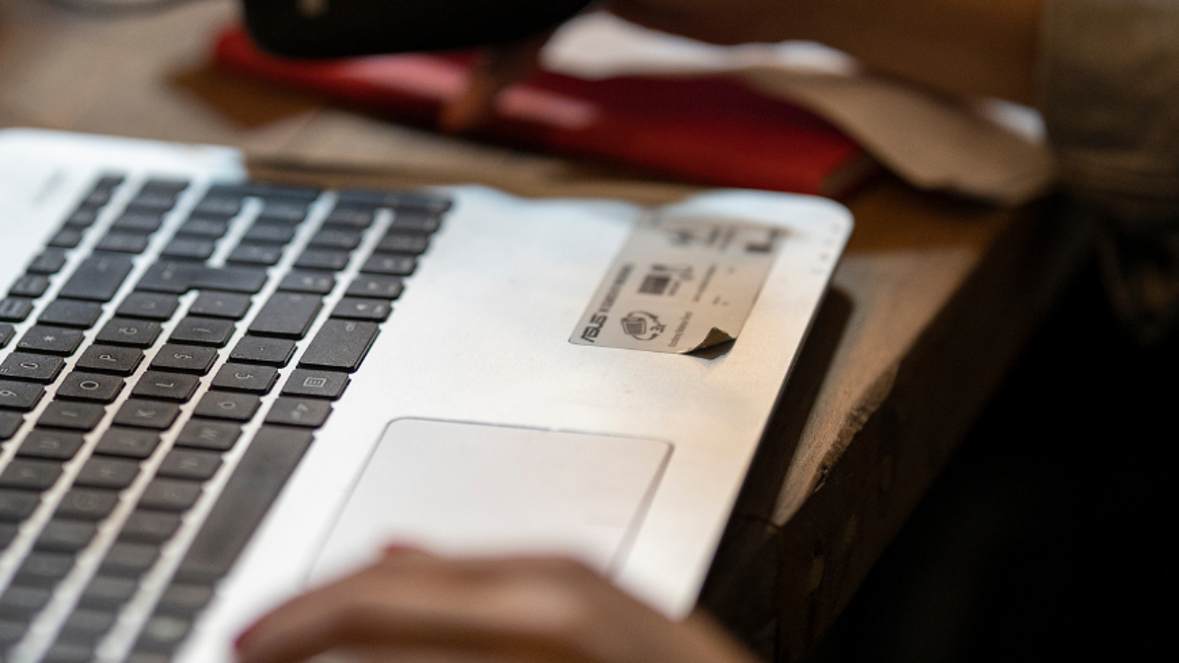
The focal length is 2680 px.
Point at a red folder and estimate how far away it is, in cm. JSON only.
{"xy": [593, 113], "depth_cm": 84.6}
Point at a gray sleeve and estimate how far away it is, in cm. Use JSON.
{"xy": [1128, 101], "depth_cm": 81.0}
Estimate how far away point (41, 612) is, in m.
0.624
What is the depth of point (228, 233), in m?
0.761
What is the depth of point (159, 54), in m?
0.920
